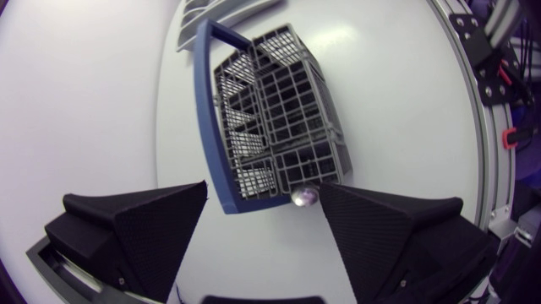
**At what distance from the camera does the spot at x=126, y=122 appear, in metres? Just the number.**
0.555

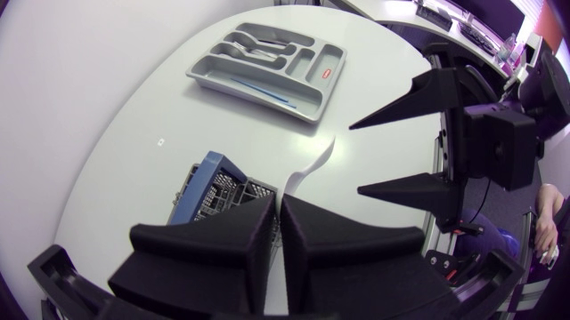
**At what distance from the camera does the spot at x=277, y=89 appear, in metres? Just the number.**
0.481

